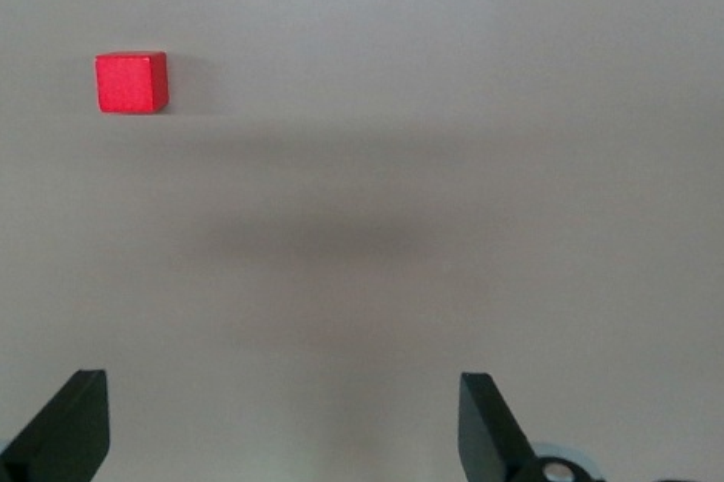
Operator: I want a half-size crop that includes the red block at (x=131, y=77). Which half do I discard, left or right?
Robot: right
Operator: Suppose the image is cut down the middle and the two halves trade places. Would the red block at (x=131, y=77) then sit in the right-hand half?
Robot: yes
